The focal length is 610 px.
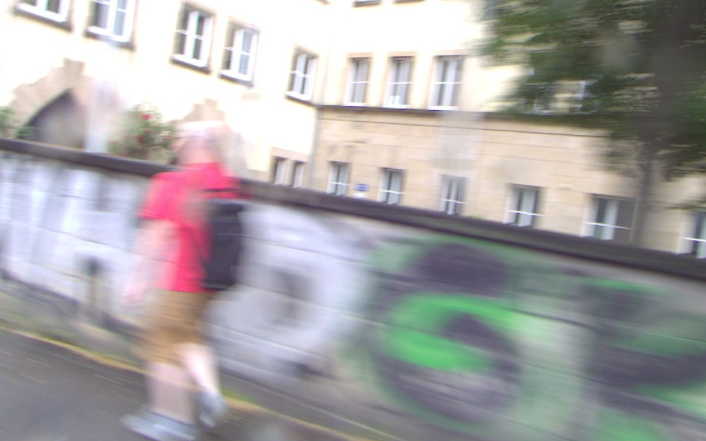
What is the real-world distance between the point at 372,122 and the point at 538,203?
23.4 feet

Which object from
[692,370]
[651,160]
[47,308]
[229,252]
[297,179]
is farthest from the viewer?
[297,179]

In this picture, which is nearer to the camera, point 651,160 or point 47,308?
point 651,160

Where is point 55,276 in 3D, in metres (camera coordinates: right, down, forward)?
(-2.54, 0.46, 5.44)

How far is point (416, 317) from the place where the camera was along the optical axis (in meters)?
3.60

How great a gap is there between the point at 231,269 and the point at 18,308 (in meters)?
3.31

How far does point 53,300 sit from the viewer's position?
5.42 metres

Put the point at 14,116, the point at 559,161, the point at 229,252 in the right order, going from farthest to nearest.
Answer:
the point at 559,161 → the point at 14,116 → the point at 229,252

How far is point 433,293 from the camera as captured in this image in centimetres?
354

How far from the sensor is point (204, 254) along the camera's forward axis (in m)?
3.40

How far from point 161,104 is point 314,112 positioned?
6.41 meters

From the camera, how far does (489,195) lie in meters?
19.1

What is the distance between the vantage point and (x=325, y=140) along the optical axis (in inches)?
954

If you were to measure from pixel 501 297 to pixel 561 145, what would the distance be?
15.4 meters

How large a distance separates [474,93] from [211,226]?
202 cm

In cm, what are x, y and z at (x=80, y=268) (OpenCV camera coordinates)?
(-227, 39, 530)

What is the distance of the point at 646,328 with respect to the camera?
2920 mm

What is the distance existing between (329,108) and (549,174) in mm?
9607

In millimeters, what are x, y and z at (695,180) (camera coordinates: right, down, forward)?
(4208, -480, 7217)

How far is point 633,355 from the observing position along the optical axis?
2939 mm

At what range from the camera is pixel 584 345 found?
306 cm

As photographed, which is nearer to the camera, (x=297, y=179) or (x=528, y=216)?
(x=528, y=216)

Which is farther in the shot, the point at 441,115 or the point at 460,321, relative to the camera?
the point at 441,115
